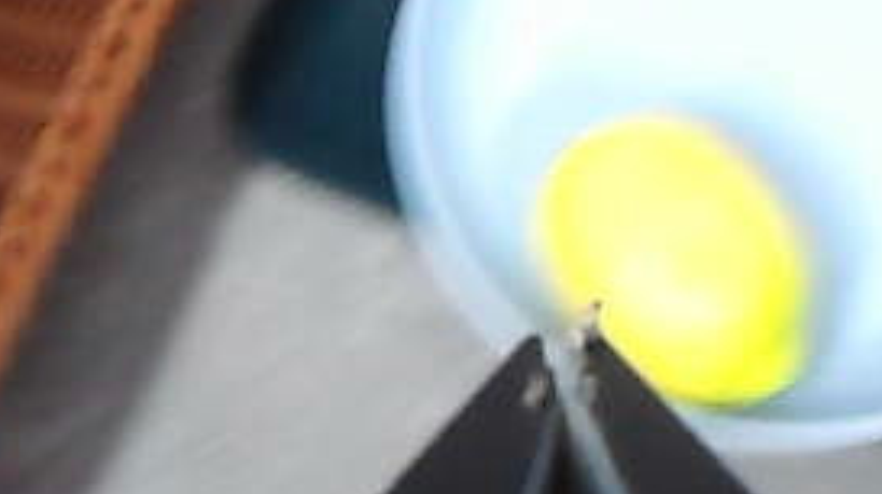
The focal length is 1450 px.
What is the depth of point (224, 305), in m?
0.395
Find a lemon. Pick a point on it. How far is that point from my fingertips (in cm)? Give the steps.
Where the fingertips would meet: at (573, 441), depth ≈ 12.3 cm
Lemon: at (660, 227), depth ≈ 32.2 cm
Ahead = object depth - fingertip depth = 32.2 - 12.3 = 19.9 cm
Right of the fingertips ≈ 2.1 cm
Down from the fingertips ≈ 0.0 cm
Straight-line distance = √(ahead² + right² + down²) = √(19.9² + 2.1² + 0.0²) = 20.0 cm
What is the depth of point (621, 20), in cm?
39.7
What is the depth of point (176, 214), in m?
0.405
